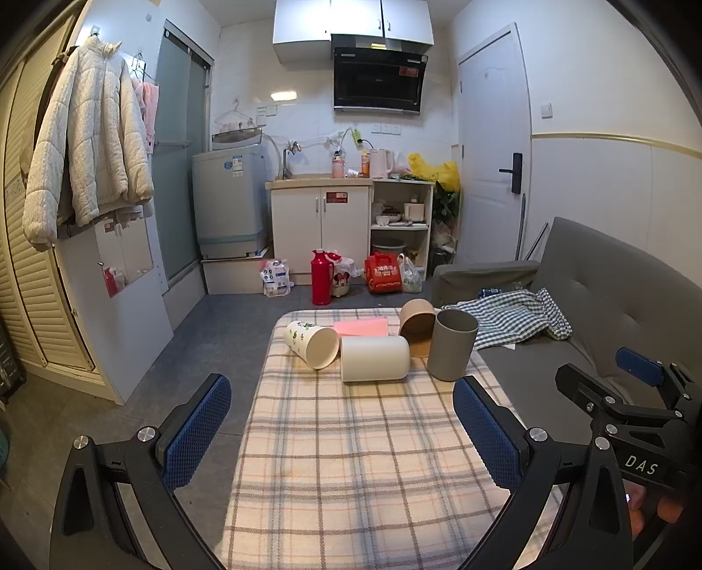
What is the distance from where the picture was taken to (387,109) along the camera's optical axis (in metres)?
1.768

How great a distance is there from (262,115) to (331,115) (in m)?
0.586

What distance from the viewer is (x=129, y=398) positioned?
909 millimetres

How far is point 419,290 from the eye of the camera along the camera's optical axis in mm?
1919

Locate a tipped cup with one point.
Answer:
[417,316]

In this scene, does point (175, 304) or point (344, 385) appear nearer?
point (344, 385)

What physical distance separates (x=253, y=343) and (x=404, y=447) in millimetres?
1218

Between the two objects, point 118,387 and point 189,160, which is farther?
point 189,160

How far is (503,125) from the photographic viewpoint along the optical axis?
1.213 meters

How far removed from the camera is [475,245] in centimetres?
183.5

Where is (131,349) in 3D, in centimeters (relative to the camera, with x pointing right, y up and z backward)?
(-99.6, -23.6, -99.2)

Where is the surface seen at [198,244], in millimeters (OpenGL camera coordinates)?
(-1061, 420, -1802)

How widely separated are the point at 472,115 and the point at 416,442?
2.235 m

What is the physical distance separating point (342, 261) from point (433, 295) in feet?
2.832

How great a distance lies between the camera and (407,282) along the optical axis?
1885mm

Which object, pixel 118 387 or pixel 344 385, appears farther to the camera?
pixel 118 387

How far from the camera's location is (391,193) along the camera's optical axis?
2017mm

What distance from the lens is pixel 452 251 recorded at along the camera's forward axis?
219.5 centimetres
